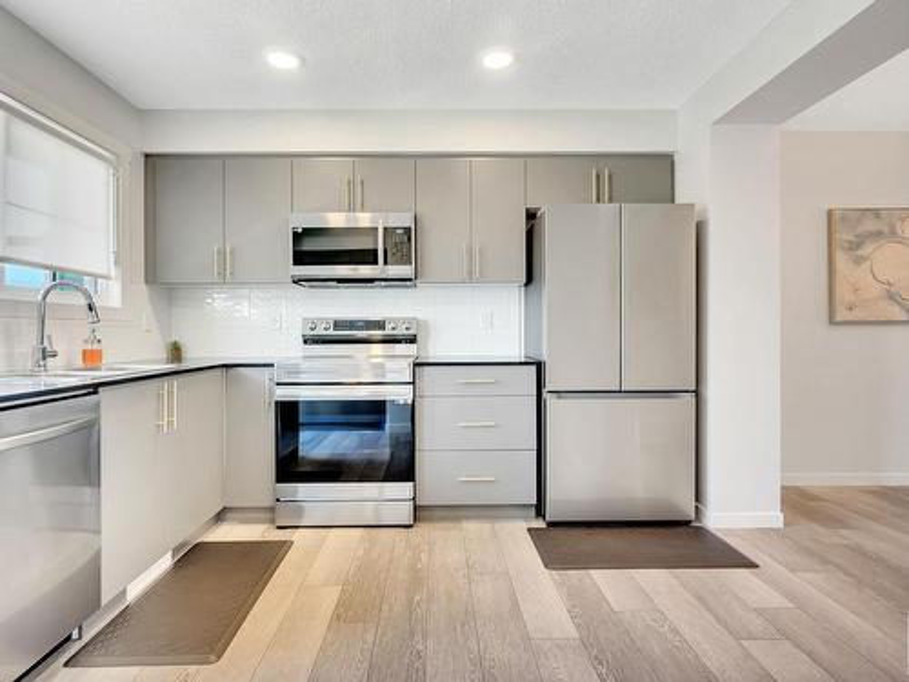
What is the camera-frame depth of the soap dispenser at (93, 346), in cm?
249.2
